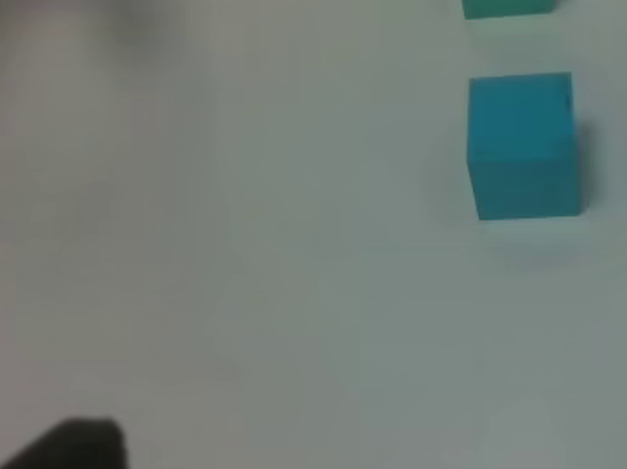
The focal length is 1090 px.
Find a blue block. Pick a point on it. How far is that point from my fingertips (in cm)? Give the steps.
Where the fingertips would meet: pixel (501, 464), depth: about 12.0 cm
Blue block: pixel (520, 115), depth: about 38.3 cm
Forward = object depth - fingertip depth = 38.3 - 12.0 = 26.3 cm
Right of the fingertips: about 1.2 cm
Down from the fingertips: about -5.7 cm
Distance = sqrt(forward^2 + right^2 + down^2) = sqrt(26.3^2 + 1.2^2 + (-5.7)^2) = 26.9 cm
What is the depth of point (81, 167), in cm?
42.5
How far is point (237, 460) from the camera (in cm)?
35.1
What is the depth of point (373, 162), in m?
0.425
